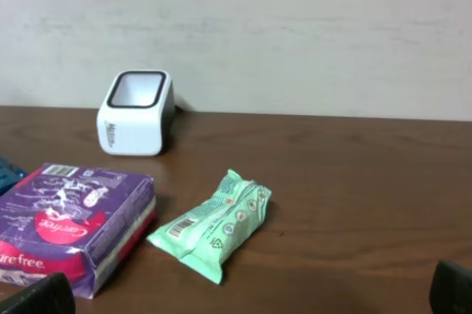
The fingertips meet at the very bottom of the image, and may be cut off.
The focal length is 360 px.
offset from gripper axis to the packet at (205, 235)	35 mm left, 111 mm down.
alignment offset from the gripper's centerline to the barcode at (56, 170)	188 mm left, 74 mm down.
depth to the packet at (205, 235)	312 mm.
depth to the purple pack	282 mm.
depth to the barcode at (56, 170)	350 mm.
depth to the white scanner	462 mm.
